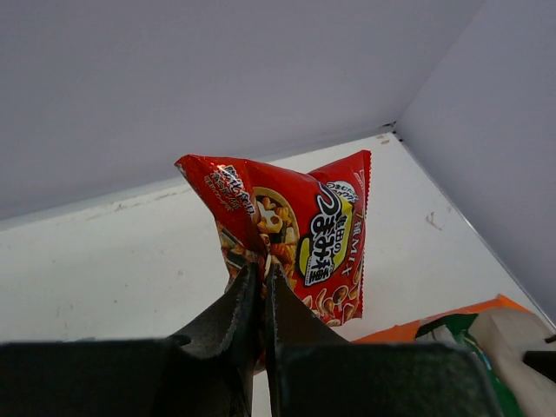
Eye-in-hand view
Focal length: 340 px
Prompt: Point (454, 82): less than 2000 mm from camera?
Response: yes

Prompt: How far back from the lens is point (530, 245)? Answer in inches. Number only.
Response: 29.2

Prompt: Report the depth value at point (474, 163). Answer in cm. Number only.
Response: 79.3

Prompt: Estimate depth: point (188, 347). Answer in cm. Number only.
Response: 6.6

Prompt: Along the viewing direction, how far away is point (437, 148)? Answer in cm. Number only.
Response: 86.3

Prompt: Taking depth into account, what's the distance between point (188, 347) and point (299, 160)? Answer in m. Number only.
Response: 0.690

